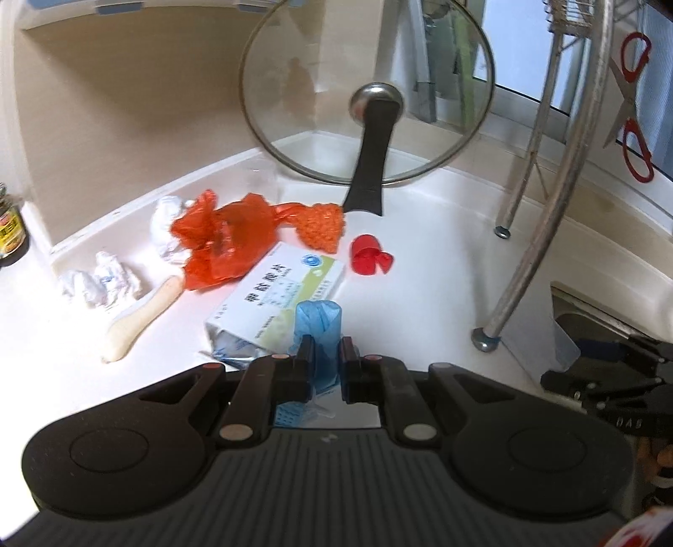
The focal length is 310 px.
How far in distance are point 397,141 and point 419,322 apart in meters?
0.331

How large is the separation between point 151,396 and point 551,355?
332 millimetres

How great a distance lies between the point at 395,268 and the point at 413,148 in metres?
0.247

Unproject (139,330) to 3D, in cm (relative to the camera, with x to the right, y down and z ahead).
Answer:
(-15.8, 5.4, 22.4)

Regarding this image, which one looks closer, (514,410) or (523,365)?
(514,410)

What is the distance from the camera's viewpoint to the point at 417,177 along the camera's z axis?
0.483 m

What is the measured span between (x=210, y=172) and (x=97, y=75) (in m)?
0.191

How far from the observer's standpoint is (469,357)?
0.244 meters

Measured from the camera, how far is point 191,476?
0.148ft

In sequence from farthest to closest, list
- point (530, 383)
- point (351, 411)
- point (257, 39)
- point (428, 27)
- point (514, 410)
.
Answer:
point (428, 27), point (257, 39), point (530, 383), point (351, 411), point (514, 410)

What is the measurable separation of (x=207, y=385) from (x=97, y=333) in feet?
0.715

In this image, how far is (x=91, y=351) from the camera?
20.1 cm

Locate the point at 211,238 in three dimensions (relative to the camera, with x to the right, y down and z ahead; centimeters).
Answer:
(-9.4, -2.3, 24.0)

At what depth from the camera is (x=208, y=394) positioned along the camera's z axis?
0.251ft

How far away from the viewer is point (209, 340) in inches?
8.46

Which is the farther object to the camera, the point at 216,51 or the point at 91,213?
the point at 216,51

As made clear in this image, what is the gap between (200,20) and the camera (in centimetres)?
23.8

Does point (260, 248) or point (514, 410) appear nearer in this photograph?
point (514, 410)

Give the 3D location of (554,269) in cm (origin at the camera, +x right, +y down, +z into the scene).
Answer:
(33.1, 0.4, 37.2)

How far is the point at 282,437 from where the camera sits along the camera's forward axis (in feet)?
0.193

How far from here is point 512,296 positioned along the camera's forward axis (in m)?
0.218

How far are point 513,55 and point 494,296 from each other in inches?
19.30

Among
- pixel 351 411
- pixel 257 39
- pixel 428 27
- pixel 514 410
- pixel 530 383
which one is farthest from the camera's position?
pixel 428 27
